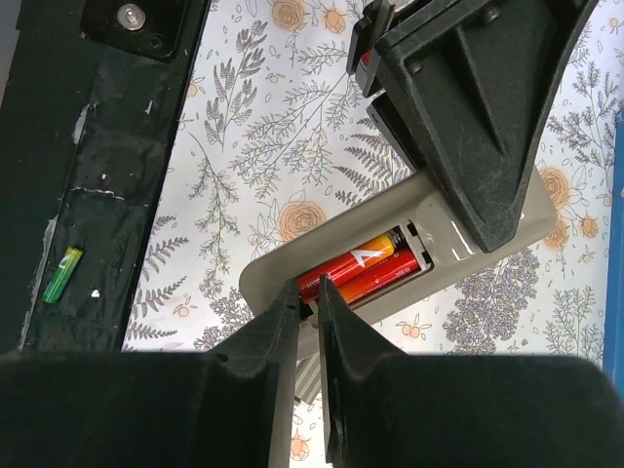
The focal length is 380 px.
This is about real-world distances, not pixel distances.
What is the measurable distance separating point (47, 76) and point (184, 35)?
0.349 ft

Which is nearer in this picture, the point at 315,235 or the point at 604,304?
the point at 315,235

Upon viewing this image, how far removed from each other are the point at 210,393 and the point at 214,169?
0.277 metres

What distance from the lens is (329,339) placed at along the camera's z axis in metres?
0.103

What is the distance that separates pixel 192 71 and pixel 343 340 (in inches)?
11.14

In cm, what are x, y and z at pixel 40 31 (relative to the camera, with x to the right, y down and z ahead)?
(-20.3, -15.4, 28.3)

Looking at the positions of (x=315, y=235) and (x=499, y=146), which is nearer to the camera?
(x=499, y=146)

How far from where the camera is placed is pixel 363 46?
0.459 feet

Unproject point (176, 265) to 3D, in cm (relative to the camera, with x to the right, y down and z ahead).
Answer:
(-10.5, 2.1, 29.8)

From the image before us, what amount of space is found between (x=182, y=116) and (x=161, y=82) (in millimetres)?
32

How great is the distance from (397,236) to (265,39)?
0.236m

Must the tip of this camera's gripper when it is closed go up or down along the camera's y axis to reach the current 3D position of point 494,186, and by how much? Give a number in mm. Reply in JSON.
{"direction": "up", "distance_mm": 38}

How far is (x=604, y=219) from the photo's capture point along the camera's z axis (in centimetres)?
36.5

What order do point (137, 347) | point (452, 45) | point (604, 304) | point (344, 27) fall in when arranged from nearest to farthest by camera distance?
point (452, 45) → point (137, 347) → point (344, 27) → point (604, 304)

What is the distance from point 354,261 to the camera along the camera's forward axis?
0.152 meters

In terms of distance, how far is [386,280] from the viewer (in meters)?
0.154

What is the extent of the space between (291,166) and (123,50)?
0.513 feet

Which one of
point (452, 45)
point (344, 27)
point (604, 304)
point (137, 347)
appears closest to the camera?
point (452, 45)

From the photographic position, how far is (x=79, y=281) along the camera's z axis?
0.942ft

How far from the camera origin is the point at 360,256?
0.153 meters

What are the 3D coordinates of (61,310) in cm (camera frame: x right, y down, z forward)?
(-18.8, 5.4, 28.5)

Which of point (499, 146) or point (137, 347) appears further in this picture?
point (137, 347)

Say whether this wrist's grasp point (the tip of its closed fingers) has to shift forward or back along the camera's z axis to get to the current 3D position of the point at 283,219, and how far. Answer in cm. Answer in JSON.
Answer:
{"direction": "forward", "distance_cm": 16.3}

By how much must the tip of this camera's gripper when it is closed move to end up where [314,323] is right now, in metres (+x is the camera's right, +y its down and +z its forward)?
(0.002, 0.015, 0.006)

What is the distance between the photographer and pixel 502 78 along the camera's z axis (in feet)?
0.431

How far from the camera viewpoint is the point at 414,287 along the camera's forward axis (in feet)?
0.508

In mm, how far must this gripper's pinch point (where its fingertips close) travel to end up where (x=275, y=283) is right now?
16
